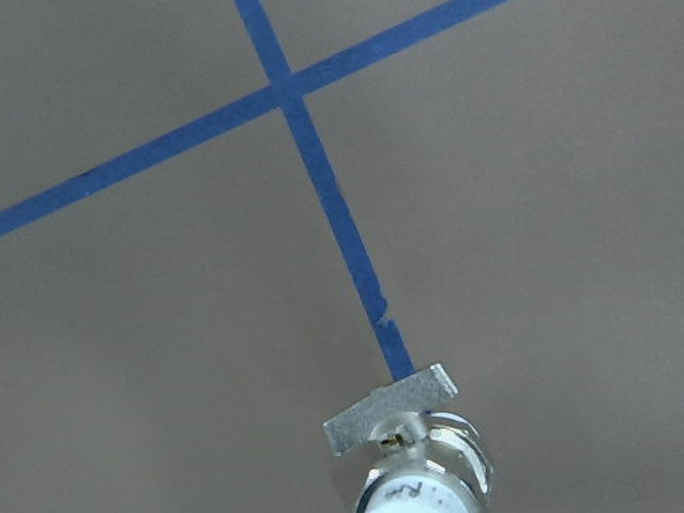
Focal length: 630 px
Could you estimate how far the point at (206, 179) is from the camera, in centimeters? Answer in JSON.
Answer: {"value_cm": 27.2}
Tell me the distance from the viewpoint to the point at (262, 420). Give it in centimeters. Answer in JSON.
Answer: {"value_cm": 27.3}
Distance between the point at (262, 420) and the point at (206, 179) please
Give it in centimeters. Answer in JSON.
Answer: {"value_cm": 10.7}
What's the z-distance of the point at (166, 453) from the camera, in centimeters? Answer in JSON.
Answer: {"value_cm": 28.0}
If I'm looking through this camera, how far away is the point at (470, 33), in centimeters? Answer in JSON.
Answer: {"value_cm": 25.4}
